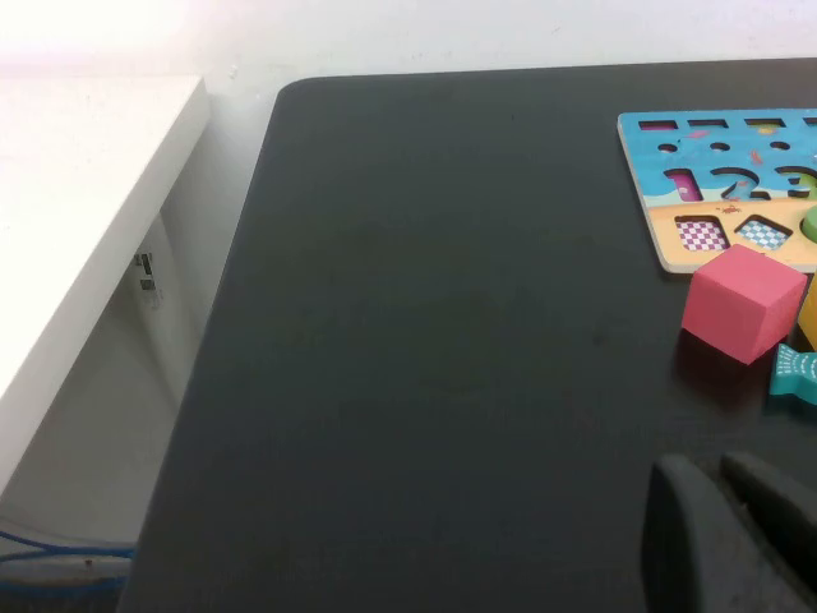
the pink-red cube located at (x=741, y=303)_width (millimetres) ... 53
farther one between the board located at (x=715, y=190) and the pink-red cube located at (x=741, y=303) ... board
